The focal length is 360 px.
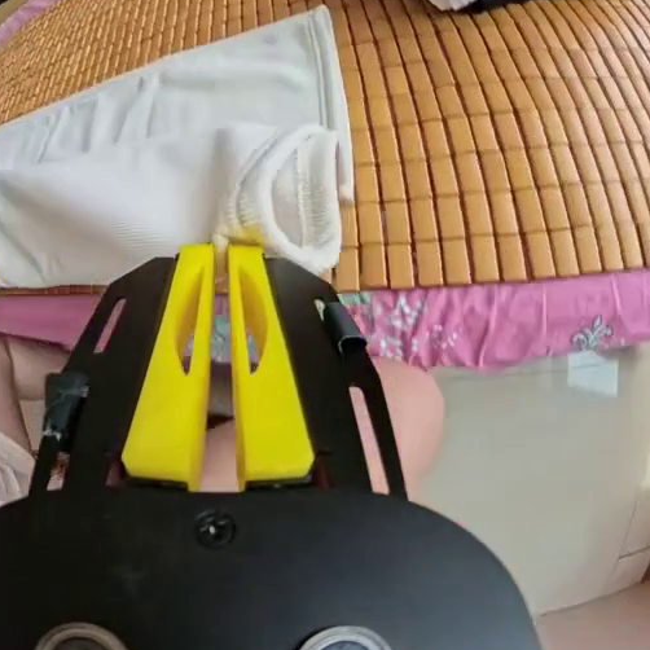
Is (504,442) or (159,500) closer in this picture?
(159,500)

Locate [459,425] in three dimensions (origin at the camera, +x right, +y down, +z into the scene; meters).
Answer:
(0.309, 0.231, 0.822)

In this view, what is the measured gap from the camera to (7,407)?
42.1 centimetres

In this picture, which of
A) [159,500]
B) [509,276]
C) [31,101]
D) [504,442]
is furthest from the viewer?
[504,442]

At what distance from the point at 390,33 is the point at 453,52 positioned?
0.075 m

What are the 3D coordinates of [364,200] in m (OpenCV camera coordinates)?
(0.039, -0.109, 0.318)

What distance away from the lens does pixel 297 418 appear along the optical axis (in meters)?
0.073

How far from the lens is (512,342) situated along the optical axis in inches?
12.11

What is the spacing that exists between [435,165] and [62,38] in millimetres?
810

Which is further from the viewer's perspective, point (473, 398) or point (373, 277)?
point (473, 398)

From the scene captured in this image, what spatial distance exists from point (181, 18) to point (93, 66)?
0.193 metres

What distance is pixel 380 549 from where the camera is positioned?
53 millimetres

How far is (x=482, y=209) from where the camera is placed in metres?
0.296

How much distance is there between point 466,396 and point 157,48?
908 millimetres

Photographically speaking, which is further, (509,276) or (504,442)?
(504,442)

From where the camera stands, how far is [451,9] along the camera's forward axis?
307 mm

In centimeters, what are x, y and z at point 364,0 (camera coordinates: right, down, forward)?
(7.7, -37.6, 33.1)

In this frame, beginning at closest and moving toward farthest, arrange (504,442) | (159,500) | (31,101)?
(159,500)
(31,101)
(504,442)

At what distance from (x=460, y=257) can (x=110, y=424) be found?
0.291 meters

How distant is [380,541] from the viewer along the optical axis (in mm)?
54

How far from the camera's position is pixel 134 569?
0.042 metres

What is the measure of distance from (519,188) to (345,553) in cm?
32.5

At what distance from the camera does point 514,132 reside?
0.291 m
